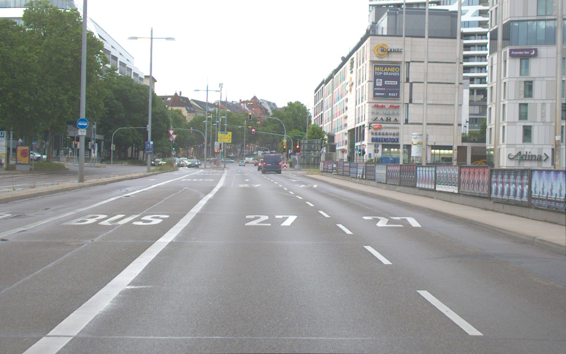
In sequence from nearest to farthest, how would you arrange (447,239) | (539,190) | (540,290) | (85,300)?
(85,300)
(540,290)
(447,239)
(539,190)

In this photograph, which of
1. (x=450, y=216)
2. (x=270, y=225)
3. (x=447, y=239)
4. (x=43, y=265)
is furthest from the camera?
(x=450, y=216)

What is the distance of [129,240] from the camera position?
18.3 metres

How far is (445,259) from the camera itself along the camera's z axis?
609 inches

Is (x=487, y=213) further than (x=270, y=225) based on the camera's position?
Yes

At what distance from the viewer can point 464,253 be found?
53.6 ft

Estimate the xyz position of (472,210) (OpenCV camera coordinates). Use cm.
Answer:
(516, 99, 2717)

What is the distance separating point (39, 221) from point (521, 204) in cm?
1203

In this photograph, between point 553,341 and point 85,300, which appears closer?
point 553,341

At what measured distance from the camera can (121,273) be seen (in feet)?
43.5

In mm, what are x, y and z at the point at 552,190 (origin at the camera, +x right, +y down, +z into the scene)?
(6231, 387, 23210)

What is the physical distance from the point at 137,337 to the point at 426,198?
90.9 feet

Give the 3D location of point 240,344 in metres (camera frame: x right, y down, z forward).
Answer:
(-0.33, 1.39, 8.26)

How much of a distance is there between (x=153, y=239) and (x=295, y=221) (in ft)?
20.0

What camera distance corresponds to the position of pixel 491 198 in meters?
29.4

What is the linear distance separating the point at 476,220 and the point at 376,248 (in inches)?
300

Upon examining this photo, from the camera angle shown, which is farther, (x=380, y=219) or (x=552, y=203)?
(x=380, y=219)

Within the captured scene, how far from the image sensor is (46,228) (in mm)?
21129

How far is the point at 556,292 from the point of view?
11692 mm

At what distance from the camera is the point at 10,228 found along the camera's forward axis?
20.8 m

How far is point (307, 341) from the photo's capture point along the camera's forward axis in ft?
27.6

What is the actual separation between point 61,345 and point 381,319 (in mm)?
3084

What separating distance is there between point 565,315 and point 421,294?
1965 mm
